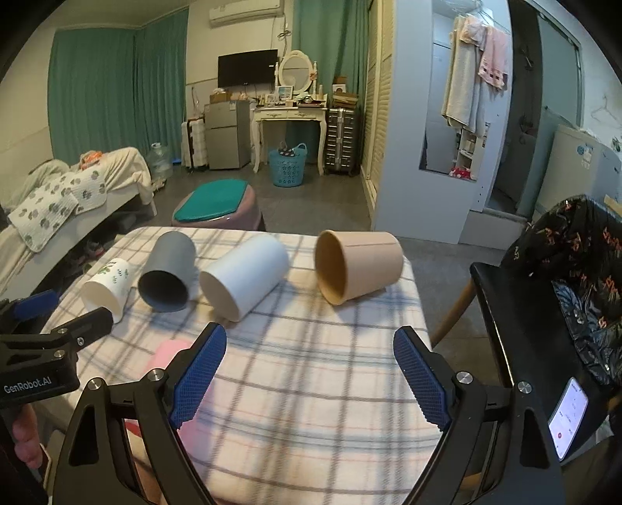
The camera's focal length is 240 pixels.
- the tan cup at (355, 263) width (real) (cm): 7
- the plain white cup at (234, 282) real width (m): 0.07
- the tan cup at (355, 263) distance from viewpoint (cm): 25
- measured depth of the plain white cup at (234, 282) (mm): 236
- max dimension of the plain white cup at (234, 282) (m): 0.11
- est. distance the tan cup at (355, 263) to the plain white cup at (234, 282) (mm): 127
